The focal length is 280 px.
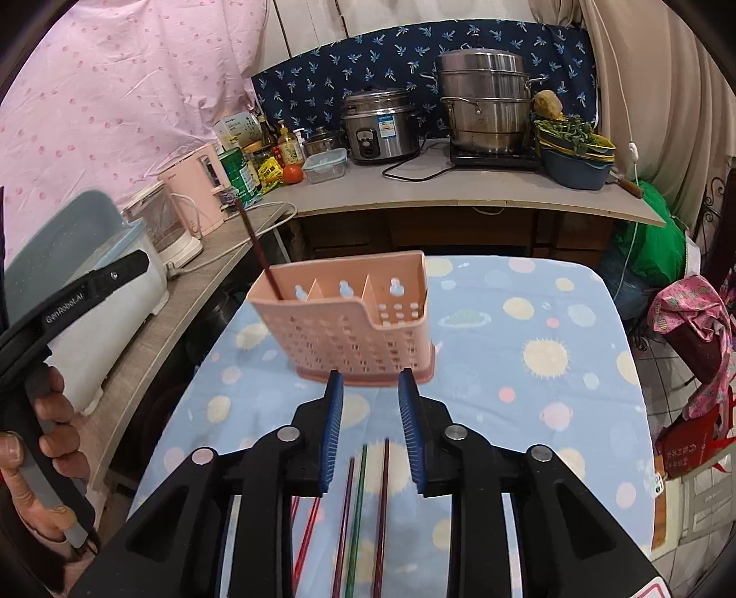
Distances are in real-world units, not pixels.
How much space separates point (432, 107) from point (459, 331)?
1018 mm

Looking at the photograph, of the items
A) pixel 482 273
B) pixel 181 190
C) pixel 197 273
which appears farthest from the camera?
pixel 181 190

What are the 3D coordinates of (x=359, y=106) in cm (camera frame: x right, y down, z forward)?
(-3.6, -65.6, 75.3)

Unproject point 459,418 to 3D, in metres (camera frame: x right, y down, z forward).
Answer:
(0.099, 0.121, 0.290)

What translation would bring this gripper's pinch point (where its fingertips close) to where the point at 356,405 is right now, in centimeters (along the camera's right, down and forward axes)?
(-1.7, 8.0, 20.4)

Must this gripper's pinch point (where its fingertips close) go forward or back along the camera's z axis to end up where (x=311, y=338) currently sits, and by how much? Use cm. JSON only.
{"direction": "forward", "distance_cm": 17.9}

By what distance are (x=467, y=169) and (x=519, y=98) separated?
11.22 inches

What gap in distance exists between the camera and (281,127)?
0.931 metres

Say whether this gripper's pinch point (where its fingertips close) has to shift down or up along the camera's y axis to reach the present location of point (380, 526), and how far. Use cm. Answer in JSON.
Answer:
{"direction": "down", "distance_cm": 17.8}

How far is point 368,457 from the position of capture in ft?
0.931

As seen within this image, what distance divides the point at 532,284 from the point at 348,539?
0.438m

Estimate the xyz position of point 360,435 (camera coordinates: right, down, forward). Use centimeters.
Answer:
(-1.1, 14.4, 30.4)

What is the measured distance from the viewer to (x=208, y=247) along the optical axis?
0.644m

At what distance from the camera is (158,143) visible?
60.8 cm

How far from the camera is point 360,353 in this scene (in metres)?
0.313

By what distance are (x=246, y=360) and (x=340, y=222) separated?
1.852ft

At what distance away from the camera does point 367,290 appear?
302mm

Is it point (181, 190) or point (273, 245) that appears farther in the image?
point (273, 245)

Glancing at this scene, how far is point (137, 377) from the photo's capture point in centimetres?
35.7

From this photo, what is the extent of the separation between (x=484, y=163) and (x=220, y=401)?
2.820 feet

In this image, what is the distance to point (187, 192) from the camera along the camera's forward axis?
62.2cm

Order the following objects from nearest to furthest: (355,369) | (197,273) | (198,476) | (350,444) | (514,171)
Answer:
(198,476) < (350,444) < (355,369) < (197,273) < (514,171)

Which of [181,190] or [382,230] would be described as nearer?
[181,190]

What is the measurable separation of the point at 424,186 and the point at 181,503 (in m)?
0.759

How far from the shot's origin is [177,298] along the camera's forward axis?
501 millimetres

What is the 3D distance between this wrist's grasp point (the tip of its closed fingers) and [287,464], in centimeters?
6.8

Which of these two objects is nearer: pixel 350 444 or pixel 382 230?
pixel 350 444
